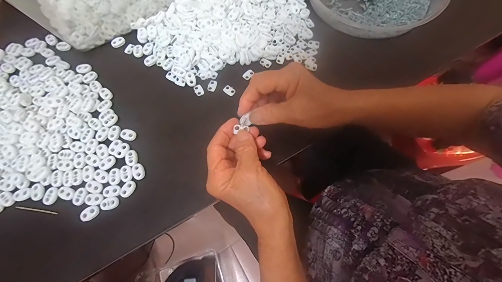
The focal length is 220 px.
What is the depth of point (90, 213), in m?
0.283
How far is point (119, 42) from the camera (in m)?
0.371
